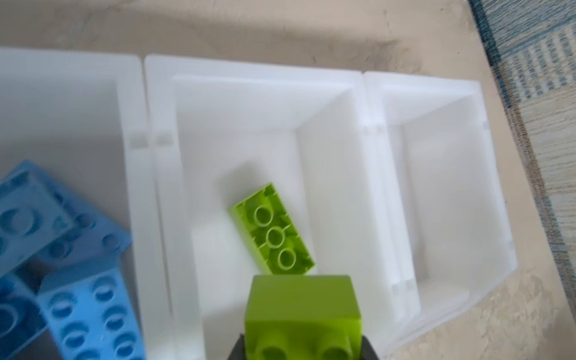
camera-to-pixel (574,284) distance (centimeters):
42.0
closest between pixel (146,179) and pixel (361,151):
pixel (146,179)
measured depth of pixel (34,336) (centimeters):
14.0
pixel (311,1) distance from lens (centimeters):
27.2
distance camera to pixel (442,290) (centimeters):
24.7
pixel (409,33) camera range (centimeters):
32.3
